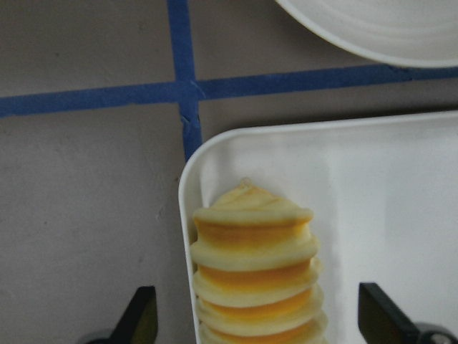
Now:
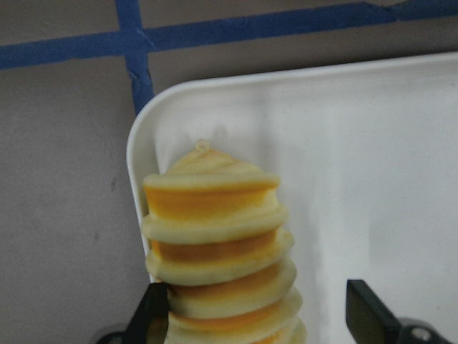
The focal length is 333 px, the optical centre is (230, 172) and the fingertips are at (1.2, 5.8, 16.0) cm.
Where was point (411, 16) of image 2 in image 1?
[424, 77]
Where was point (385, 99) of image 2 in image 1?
[400, 145]
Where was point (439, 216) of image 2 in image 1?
[443, 244]
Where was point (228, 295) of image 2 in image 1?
[269, 315]
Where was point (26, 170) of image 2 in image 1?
[81, 200]
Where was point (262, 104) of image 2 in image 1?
[297, 148]
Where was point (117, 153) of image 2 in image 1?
[165, 186]
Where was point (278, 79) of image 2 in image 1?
[315, 129]
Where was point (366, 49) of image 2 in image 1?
[386, 102]
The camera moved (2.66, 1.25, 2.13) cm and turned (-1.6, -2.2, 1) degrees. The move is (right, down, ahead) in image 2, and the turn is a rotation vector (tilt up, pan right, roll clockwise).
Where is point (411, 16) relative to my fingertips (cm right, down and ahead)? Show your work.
In image 1: (424, 77)
Lens distortion: small
Corrected for the turn = (424, 77) rotated by (1.6, 2.2, -1) degrees = (441, 61)
Disparity in y = 61 − 16 = 45 px
Pixels from centre = 61 − 172 = -111 px
Depth = (focal length × move down − pixels from centre × move ahead) ÷ disparity = (333 × 1.25 − (-111) × 2.13) ÷ 45 = (416.25 − (-236.43)) ÷ 45 = 652.68 ÷ 45 = 14.5 cm
Right of the camera = (x − centre x) × depth ÷ focal length = (411 − 230) × 14.5 ÷ 333 = 7.9 cm
Down from the camera = (y − centre y) × depth ÷ focal length = (16 − 172) × 14.5 ÷ 333 = -6.8 cm
Offset = (right, down, depth) − fingertips = (7.9, -6.8, 14.5) − (1.2, 5.8, 16.0) = (6.7, -12.6, -1.5) cm
If I closed now, would that point be between the fingertips? no
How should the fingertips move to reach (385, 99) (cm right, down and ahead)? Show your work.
In image 1: (400, 145)
Lens distortion: small
Corrected for the turn = (400, 145) rotated by (1.6, 2.2, -1) degrees = (416, 132)
Disparity in y = 132 − 99 = 33 px
Pixels from centre = 132 − 172 = -40 px
Depth = (focal length × move down − pixels from centre × move ahead) ÷ disparity = (333 × 1.25 − (-40) × 2.13) ÷ 33 = (416.25 − (-85.2)) ÷ 33 = 501.45 ÷ 33 = 15.2 cm
Right of the camera = (x − centre x) × depth ÷ focal length = (385 − 230) × 15.2 ÷ 333 = 7.1 cm
Down from the camera = (y − centre y) × depth ÷ focal length = (99 − 172) × 15.2 ÷ 333 = -3.3 cm
Offset = (right, down, depth) − fingertips = (7.1, -3.3, 15.2) − (1.2, 5.8, 16.0) = (5.9, -9.1, -0.8) cm
If I closed now, would that point be between the fingertips? no
